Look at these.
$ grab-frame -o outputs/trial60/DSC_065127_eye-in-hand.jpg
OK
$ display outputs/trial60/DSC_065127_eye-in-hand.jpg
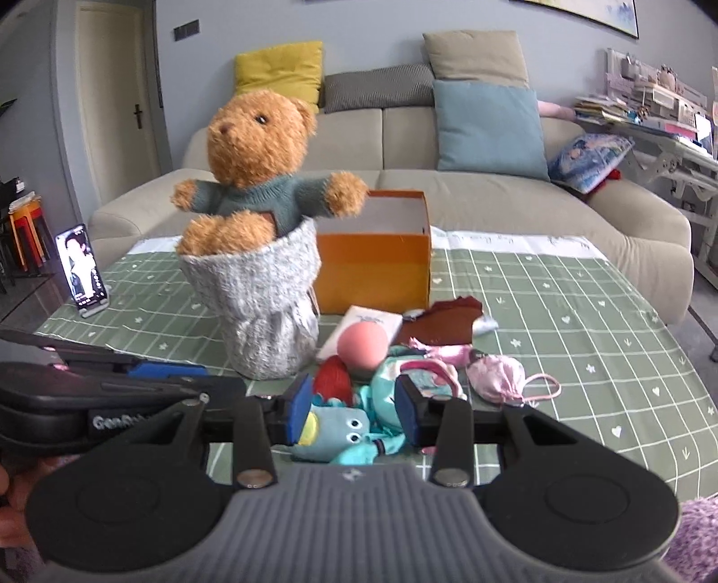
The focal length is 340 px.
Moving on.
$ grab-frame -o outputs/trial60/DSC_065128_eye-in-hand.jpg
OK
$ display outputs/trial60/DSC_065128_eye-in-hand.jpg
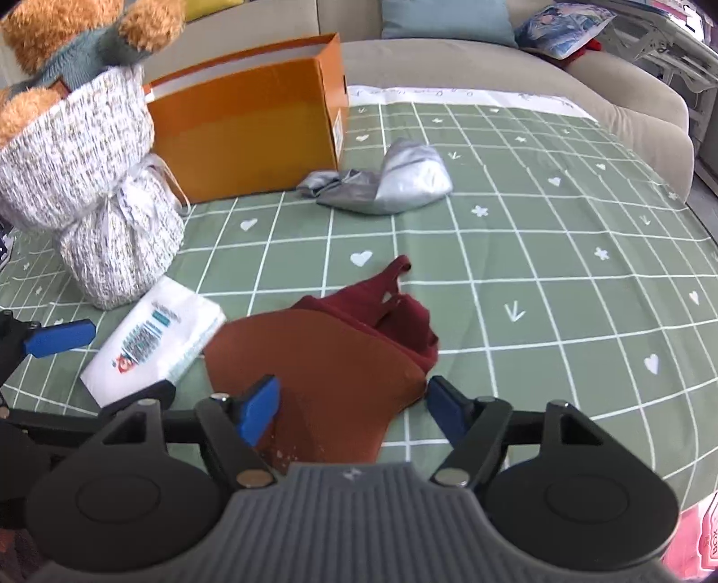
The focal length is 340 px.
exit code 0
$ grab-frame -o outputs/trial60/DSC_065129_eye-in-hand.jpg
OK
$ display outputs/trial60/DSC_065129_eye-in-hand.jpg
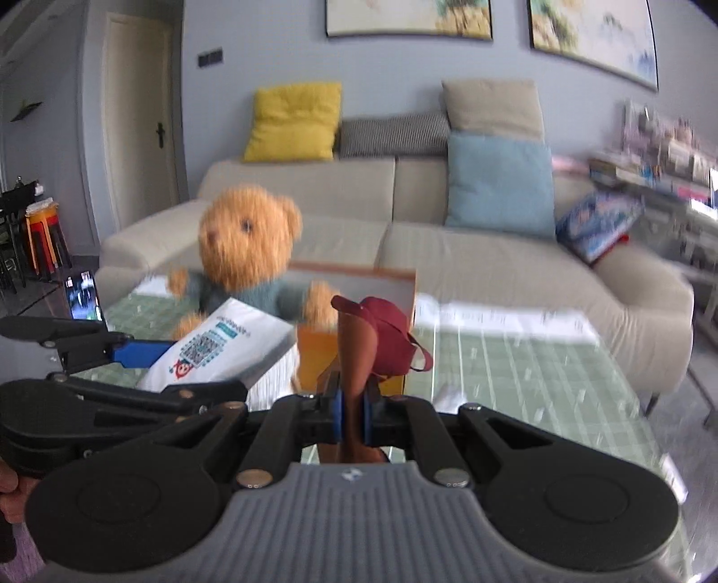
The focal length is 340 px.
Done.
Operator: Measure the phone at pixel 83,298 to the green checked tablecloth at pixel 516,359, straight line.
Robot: 81.3 cm
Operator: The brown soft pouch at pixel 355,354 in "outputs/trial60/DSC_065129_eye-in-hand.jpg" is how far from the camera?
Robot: 12.5 cm
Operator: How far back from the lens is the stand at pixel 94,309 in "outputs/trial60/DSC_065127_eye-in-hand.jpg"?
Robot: 49.5 cm
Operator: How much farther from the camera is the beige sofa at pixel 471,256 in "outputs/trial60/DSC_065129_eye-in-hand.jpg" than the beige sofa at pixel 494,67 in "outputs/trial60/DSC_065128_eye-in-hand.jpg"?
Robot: 38.2 cm
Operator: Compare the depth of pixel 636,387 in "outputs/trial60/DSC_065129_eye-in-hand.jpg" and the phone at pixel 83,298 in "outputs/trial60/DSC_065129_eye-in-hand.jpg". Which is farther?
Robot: Pixel 636,387 in "outputs/trial60/DSC_065129_eye-in-hand.jpg"
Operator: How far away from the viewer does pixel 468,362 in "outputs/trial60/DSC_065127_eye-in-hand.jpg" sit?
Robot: 35.1 cm
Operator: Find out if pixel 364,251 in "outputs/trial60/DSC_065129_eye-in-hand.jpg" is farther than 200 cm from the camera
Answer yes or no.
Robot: No
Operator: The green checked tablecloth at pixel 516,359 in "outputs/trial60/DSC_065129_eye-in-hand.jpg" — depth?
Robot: 53.4 cm
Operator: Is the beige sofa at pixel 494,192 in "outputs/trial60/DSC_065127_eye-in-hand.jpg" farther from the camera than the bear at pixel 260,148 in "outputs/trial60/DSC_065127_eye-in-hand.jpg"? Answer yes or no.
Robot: Yes
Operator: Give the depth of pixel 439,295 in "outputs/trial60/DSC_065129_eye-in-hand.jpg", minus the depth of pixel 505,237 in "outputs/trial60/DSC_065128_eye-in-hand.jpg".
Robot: 54.0 cm
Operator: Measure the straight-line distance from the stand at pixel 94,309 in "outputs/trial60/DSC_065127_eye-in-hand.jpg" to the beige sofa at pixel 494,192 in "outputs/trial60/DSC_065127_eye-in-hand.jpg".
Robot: 102.1 cm
